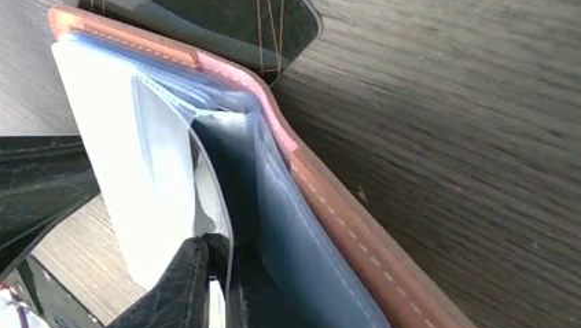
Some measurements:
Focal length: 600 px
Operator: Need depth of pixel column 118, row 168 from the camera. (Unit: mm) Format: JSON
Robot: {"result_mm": 165}
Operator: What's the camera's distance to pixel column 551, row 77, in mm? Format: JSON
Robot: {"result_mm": 82}
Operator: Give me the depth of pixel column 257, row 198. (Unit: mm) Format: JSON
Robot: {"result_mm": 120}
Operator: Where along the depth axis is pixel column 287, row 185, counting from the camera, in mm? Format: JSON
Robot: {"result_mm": 110}
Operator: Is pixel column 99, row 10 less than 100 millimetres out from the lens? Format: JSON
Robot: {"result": false}
